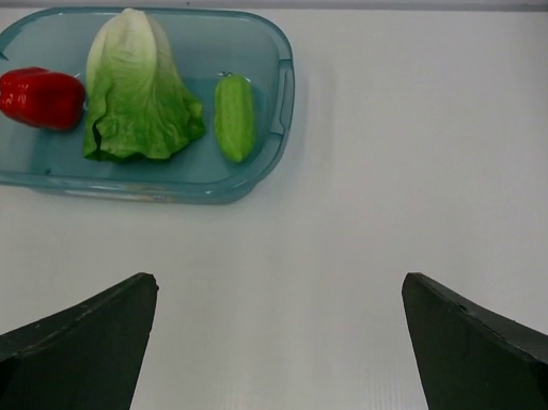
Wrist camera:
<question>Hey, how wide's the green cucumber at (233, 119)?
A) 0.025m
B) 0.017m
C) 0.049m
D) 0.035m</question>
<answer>C</answer>
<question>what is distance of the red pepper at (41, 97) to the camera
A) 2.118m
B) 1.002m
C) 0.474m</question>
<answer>C</answer>
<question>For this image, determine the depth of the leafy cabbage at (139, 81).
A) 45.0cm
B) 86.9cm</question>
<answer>A</answer>
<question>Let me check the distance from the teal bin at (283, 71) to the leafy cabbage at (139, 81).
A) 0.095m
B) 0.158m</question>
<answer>B</answer>
